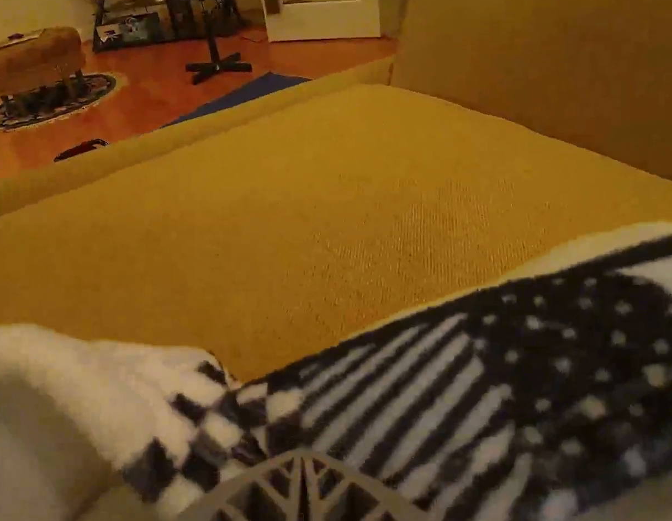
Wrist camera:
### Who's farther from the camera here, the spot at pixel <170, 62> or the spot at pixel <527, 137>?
The spot at pixel <170, 62>.

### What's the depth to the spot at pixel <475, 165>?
Approximately 48.5 centimeters.

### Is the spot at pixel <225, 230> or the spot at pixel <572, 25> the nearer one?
The spot at pixel <225, 230>.

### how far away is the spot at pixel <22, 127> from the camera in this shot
Approximately 295.7 centimeters.

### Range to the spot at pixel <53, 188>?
Approximately 61.3 centimeters.

